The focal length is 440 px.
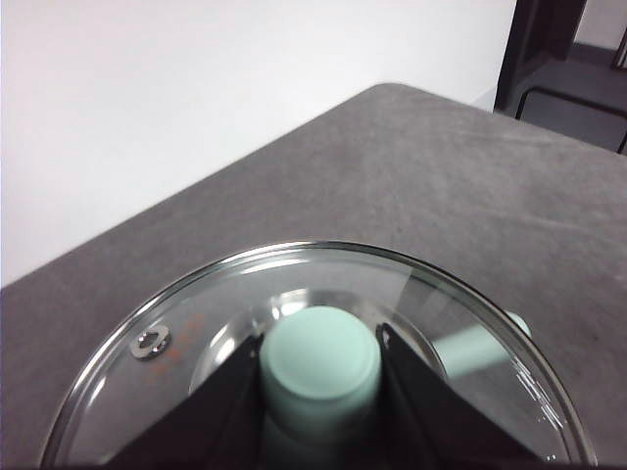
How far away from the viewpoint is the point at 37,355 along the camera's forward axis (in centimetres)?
44.9

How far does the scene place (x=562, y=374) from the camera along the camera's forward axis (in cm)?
42.6

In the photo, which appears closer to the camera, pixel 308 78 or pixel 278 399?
pixel 278 399

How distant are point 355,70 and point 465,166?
29.4 centimetres

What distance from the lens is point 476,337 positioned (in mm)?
164

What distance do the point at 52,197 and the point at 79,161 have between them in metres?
0.052

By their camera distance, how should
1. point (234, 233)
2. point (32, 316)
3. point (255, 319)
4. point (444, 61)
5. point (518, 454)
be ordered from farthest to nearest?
point (444, 61) → point (234, 233) → point (32, 316) → point (255, 319) → point (518, 454)

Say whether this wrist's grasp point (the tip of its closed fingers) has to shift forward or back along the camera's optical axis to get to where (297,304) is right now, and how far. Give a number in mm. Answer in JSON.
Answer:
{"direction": "forward", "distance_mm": 48}

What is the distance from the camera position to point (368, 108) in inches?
32.07

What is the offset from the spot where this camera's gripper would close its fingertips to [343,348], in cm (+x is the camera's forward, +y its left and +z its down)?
(-2.5, -0.4, -0.5)

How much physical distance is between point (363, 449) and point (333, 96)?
0.773 meters

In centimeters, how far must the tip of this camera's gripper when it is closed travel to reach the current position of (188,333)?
6.0

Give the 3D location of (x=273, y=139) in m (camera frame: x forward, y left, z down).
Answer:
(0.743, 0.079, -0.160)

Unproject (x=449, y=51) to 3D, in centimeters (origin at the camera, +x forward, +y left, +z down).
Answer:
(105.2, -30.1, -43.3)

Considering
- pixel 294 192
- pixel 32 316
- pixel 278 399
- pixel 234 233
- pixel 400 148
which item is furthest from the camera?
pixel 400 148

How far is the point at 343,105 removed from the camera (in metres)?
0.827

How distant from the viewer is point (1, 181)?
0.470 m

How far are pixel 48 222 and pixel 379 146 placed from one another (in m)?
0.477

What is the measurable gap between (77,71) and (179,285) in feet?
1.368

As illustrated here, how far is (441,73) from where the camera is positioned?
1.074 meters

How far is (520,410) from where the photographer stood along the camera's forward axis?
5.76 inches

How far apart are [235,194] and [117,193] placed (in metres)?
0.154

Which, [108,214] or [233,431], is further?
[108,214]

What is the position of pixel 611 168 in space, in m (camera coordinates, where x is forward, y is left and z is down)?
(0.665, -0.432, -0.099)

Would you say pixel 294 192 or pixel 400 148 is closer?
pixel 294 192

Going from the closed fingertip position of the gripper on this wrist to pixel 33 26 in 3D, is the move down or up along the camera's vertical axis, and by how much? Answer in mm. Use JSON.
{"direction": "up", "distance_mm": 231}

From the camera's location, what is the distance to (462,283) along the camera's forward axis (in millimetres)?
172
